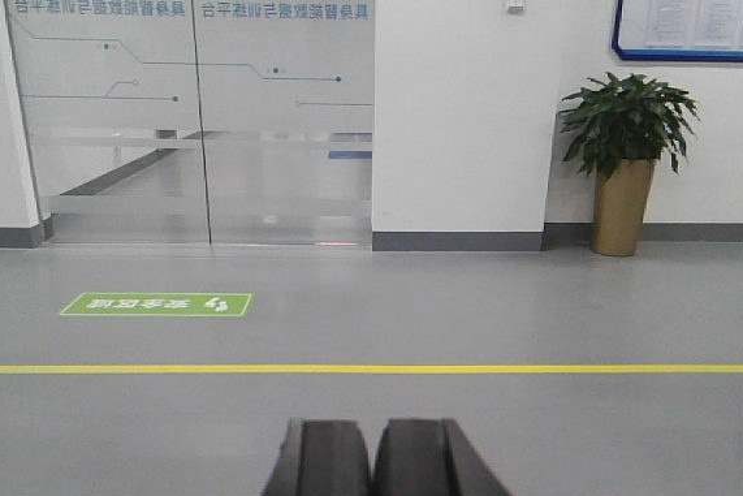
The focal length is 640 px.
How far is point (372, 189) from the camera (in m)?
3.435
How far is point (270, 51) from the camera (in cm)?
322.7
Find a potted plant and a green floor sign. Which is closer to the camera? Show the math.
Potted plant: at (625, 158), depth ≈ 329.9 cm
Green floor sign: at (158, 302), depth ≈ 273.9 cm
Comparison: 273.9 < 329.9
Closer: green floor sign
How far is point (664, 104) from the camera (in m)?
3.191
